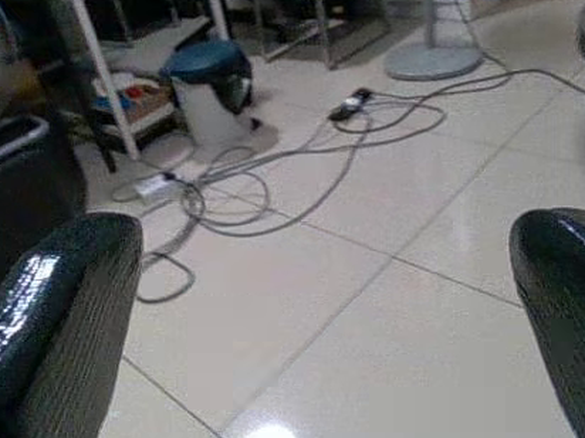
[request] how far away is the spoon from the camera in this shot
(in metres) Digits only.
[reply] can't see any spoon
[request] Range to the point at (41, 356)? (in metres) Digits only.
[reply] 0.064
